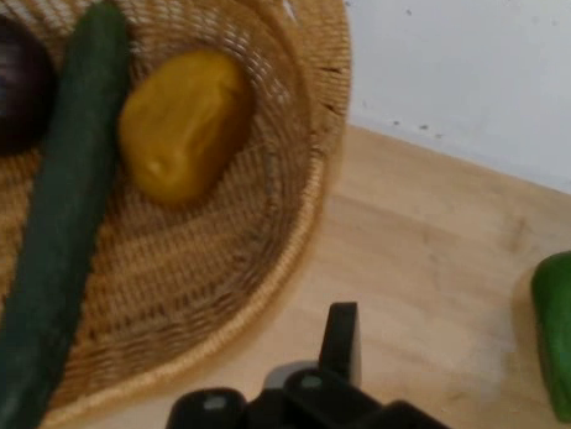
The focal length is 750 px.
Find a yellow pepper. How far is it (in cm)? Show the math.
Pixel: (184, 123)
Opposite edges: (137, 187), (232, 57)
Size in pixels = √((232 - 137)² + (187 - 57)²) = 161 px
Actual size ≈ 8.9 cm
Distance from the camera = focal length · actual size / size in pixels = 750 · 8.9 / 161 = 41.5 cm
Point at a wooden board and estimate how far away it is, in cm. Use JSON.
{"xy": [419, 270], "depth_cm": 42.7}
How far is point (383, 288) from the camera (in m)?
0.427
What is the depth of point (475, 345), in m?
0.411
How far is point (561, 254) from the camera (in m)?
0.374
